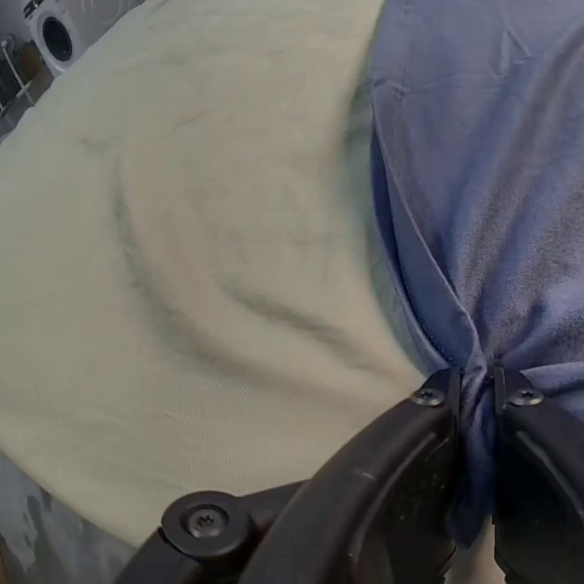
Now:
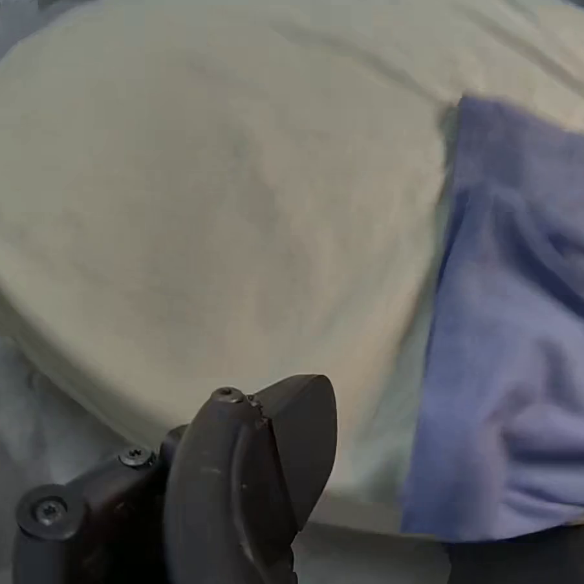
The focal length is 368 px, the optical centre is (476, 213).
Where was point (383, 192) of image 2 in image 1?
[253, 188]
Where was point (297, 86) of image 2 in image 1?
[170, 110]
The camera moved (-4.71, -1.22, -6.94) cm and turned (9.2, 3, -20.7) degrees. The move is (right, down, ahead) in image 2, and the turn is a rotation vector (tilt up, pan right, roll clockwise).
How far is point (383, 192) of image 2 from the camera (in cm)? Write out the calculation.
Match in image 1: (253, 188)
Lens distortion: too large to triangulate
Depth ≈ 21.5 cm
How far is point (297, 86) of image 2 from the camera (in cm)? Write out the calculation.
Match in image 1: (170, 110)
Lens distortion: too large to triangulate
Depth ≈ 27.3 cm
